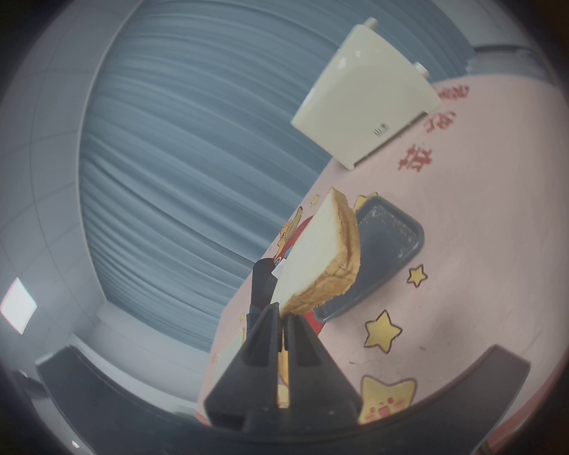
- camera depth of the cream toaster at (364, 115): 7.9 in
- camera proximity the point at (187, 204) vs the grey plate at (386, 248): the grey plate at (386, 248)
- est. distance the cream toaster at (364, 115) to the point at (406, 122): 2.7 in
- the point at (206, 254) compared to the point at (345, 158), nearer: the point at (345, 158)
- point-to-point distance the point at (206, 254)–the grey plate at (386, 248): 52.0 in
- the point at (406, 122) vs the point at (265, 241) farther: the point at (265, 241)
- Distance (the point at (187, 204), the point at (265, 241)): 25.5 in
